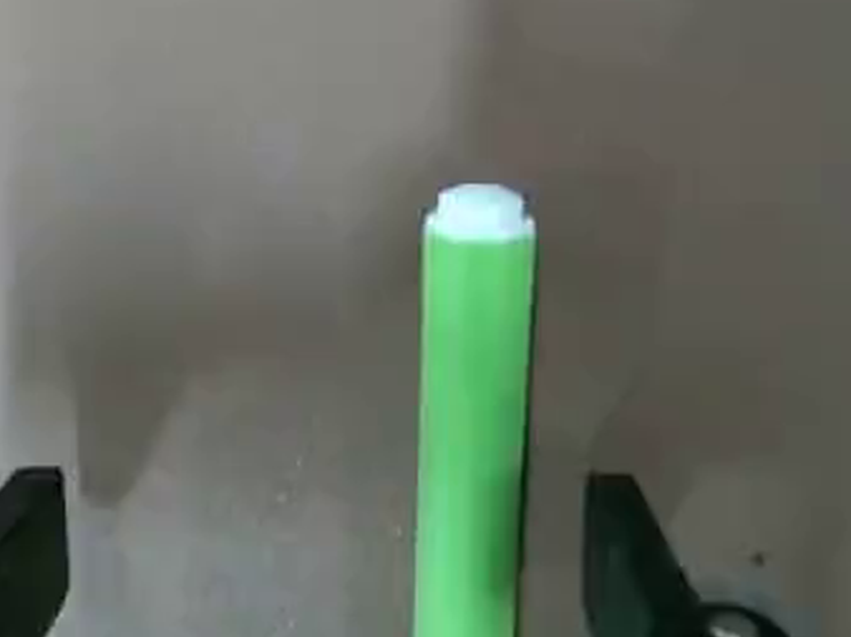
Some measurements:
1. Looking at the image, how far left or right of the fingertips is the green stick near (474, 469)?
2.2 cm to the right
